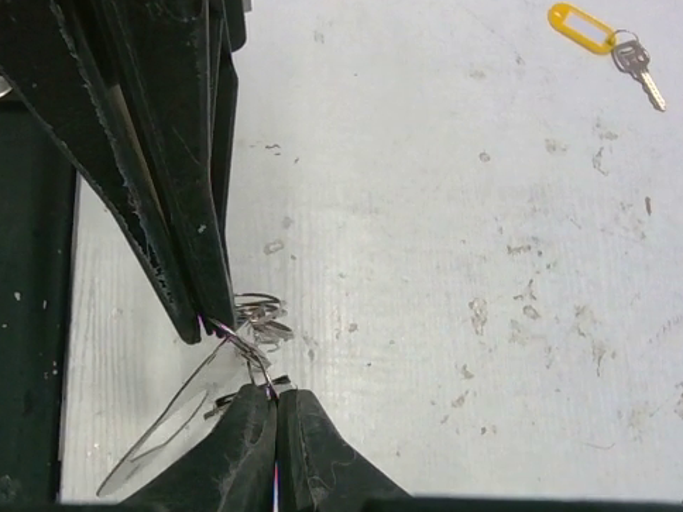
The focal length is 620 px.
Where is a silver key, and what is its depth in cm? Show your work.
Position in the image: (630, 57)
Endpoints: (620, 43), (665, 104)
Apparent size = sqrt((665 - 620)**2 + (104 - 43)**2) = 76 px
Actual size ~ 5.1 cm
Depth = focal length * actual size / apparent size = 620 * 5.1 / 76 = 41.6 cm
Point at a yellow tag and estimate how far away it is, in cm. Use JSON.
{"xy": [576, 26], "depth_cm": 40.9}
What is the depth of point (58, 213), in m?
0.336
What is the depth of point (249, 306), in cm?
32.8
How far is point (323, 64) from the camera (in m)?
0.378
